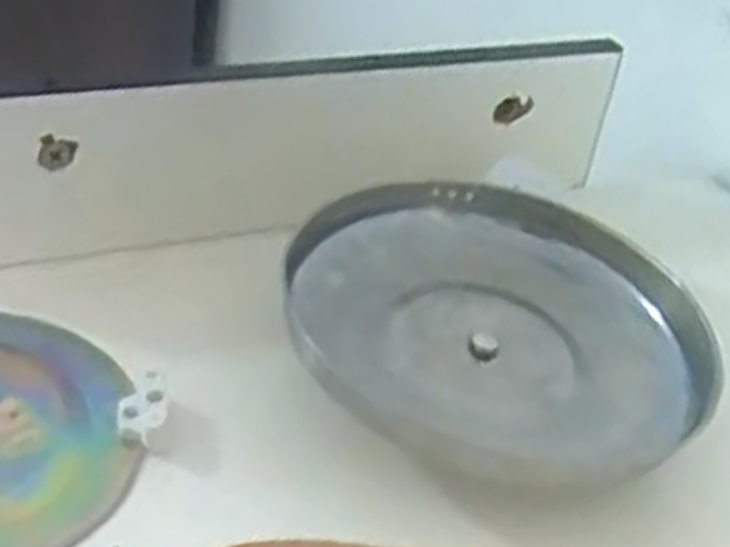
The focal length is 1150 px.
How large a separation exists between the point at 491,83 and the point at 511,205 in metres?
0.079

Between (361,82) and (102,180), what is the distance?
0.139 meters

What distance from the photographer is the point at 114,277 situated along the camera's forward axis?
578mm

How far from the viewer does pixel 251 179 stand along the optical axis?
0.581 m

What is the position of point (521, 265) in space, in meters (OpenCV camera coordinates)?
(0.075, -0.004, 0.553)

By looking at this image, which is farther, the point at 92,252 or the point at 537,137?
the point at 537,137

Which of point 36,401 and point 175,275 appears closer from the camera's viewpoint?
point 36,401

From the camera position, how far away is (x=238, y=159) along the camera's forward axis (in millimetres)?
572

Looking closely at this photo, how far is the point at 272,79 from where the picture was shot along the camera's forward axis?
1.828 ft

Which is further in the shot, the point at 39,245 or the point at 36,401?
the point at 39,245

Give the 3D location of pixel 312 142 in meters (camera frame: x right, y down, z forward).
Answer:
(-0.027, -0.067, 0.584)

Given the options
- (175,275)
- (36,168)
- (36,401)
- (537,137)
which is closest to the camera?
(36,401)

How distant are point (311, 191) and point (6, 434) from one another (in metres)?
0.215

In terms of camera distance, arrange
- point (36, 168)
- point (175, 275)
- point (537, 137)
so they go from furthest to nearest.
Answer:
1. point (537, 137)
2. point (175, 275)
3. point (36, 168)

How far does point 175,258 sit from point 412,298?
131 mm

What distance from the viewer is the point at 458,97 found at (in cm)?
60.8

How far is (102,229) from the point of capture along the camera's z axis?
562 millimetres

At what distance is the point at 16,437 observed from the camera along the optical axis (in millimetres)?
446

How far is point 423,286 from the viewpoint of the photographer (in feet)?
1.781

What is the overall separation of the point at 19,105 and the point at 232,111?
0.347 ft

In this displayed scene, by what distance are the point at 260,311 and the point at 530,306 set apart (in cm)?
12.6

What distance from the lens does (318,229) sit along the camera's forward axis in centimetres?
53.4

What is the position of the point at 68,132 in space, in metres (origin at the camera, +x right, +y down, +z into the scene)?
(-0.137, -0.065, 0.521)
